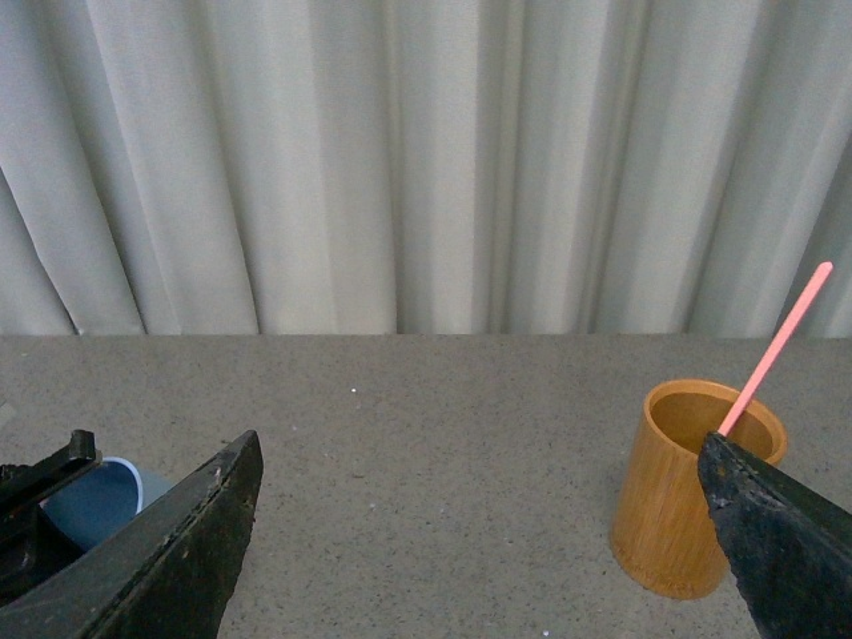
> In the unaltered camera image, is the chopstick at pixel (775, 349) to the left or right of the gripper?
right
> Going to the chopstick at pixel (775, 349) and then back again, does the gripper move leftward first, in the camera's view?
no
